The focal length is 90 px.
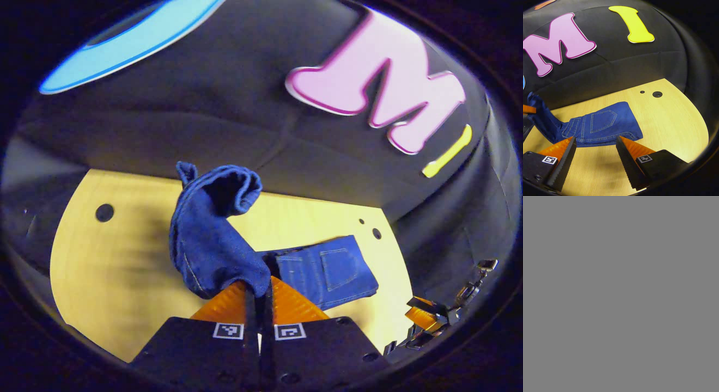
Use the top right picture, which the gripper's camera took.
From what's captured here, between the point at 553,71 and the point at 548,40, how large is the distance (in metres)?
0.189

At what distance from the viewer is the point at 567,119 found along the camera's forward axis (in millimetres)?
421

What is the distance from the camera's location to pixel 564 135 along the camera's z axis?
30.2cm

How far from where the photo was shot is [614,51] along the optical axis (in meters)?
0.348

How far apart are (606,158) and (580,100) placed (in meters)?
0.413

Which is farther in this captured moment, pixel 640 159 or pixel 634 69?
pixel 634 69

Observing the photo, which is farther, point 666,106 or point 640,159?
point 666,106

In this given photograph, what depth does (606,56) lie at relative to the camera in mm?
354

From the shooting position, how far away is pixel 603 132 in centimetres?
30.0

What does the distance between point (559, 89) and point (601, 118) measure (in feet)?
1.023

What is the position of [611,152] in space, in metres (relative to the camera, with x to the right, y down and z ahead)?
(-0.015, 0.206, 0.243)

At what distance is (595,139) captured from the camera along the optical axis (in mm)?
284

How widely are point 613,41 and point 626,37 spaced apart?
0.065m

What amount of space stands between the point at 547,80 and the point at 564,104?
0.225 metres

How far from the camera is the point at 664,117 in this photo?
1.051 ft

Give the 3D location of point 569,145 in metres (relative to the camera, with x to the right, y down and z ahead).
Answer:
(-0.065, 0.078, 0.089)

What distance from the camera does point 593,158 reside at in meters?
0.224

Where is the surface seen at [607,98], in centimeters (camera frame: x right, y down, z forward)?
(-7.8, 0.6, 49.1)

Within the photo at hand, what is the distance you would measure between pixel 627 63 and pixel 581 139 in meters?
0.438

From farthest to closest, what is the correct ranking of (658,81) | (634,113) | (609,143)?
(658,81)
(634,113)
(609,143)

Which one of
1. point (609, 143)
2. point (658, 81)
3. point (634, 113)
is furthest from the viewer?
point (658, 81)

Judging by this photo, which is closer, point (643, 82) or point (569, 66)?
point (569, 66)

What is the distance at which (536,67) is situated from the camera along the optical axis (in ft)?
0.864
